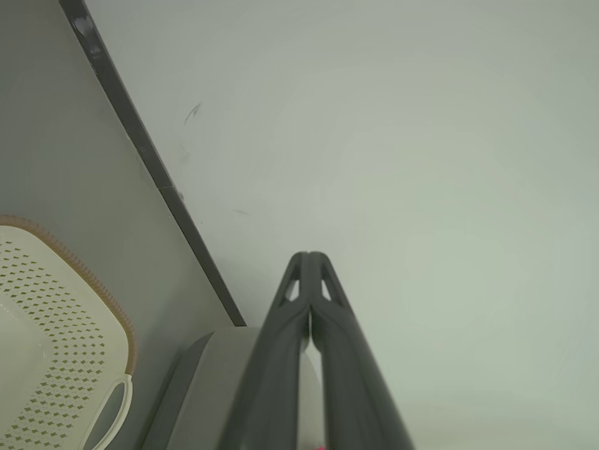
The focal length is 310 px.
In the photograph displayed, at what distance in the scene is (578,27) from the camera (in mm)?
328

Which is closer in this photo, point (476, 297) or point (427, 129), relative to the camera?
point (427, 129)

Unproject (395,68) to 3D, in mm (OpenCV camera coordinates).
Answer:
(118, -190, 365)

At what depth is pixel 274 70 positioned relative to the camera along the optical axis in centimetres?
39.8

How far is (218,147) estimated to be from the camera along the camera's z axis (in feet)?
1.57

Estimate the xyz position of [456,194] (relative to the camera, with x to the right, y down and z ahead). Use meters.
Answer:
(0.223, -0.043, 0.415)

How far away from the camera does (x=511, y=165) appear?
38.2 cm

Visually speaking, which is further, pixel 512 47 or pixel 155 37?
pixel 155 37

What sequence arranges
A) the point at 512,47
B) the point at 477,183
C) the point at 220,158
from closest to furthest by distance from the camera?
the point at 512,47
the point at 477,183
the point at 220,158

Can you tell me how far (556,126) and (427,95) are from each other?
0.560ft

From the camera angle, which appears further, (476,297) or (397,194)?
(476,297)

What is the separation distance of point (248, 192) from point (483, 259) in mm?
396

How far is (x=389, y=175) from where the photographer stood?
0.43m

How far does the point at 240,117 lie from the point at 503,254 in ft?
1.48

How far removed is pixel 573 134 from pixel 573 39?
112mm

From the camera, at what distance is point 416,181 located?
0.42 meters

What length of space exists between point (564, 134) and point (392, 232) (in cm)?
25.7

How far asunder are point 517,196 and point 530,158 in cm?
5.3

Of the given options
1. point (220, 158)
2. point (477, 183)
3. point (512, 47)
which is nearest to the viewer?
point (512, 47)

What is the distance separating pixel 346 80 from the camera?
15.10 inches

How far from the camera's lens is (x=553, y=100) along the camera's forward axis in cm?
34.9

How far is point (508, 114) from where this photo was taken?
14.14 inches

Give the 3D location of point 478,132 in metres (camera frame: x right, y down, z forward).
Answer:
(0.229, -0.118, 0.374)
